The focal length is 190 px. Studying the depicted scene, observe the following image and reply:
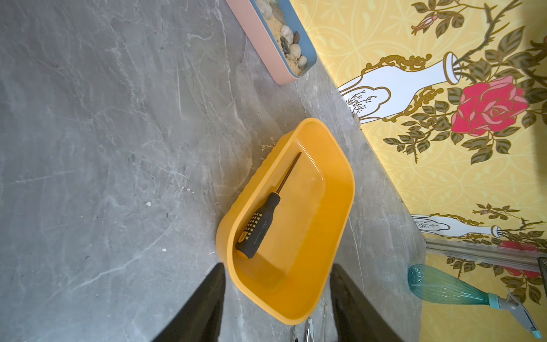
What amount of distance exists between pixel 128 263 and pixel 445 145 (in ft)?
2.176

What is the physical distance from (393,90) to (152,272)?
54.7cm

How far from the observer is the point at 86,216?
17.5cm

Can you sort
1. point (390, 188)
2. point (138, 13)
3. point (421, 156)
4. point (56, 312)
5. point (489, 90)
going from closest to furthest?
point (56, 312), point (138, 13), point (489, 90), point (421, 156), point (390, 188)

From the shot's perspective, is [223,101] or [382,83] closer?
[223,101]

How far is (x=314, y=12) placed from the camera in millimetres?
408

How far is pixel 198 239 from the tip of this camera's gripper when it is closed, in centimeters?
16.8

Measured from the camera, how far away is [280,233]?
309 mm

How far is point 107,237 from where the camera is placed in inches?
7.16

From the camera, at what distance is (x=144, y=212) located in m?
0.202

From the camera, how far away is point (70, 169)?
0.564ft

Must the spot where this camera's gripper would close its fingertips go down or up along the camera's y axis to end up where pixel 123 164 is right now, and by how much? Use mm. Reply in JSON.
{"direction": "up", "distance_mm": 52}

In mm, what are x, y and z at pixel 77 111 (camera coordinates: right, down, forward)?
(-186, -48, 179)

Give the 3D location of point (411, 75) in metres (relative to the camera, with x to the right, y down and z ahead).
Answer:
(0.294, -0.183, 0.411)

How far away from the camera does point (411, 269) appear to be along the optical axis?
2.008ft

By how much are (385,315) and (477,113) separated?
49.2 centimetres

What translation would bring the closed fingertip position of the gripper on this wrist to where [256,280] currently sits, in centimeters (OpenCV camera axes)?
(-2.7, 10.1, 17.6)

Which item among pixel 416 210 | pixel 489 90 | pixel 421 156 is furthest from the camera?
pixel 416 210

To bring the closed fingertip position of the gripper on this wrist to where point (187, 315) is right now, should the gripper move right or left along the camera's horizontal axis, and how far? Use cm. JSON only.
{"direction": "left", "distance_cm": 3.0}

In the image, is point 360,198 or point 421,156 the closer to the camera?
point 360,198

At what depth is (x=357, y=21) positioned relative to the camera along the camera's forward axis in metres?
0.387

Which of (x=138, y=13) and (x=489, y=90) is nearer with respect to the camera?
(x=138, y=13)

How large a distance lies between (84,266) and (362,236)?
1.608 ft

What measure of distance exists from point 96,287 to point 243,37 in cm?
34.6

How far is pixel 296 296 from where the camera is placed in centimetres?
26.9

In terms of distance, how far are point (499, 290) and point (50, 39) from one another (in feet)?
3.718

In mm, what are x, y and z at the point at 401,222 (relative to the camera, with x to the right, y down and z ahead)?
(414, 173, 627)
